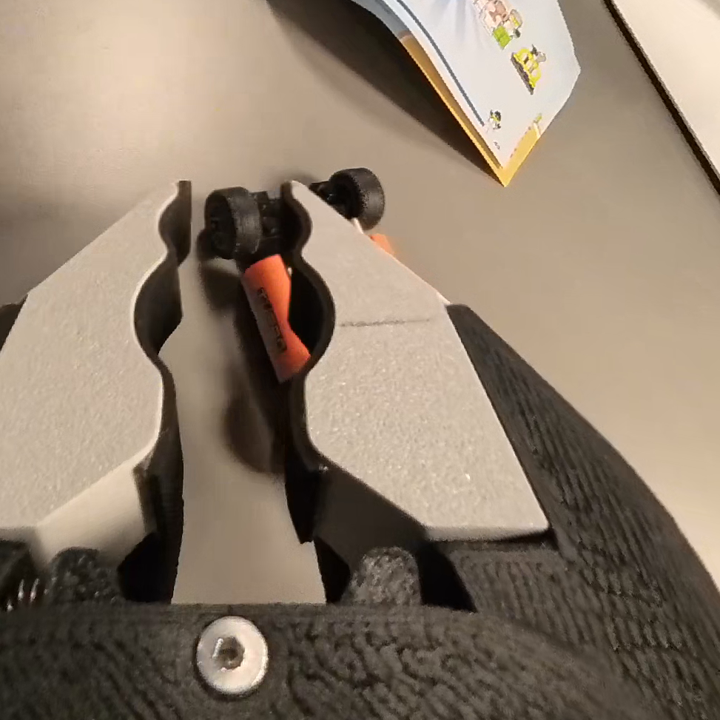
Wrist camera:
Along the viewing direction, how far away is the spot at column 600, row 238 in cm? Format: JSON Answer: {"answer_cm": 25.5}
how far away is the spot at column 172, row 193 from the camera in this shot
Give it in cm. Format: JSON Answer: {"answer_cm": 11.6}
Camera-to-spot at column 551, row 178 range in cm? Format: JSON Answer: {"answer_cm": 25.4}
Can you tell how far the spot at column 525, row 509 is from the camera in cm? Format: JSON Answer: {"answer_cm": 7.5}
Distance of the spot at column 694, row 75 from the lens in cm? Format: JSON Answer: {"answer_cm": 32.6}
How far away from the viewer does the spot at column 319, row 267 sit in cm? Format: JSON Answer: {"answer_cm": 10.3}
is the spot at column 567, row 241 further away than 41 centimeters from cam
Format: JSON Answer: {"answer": false}
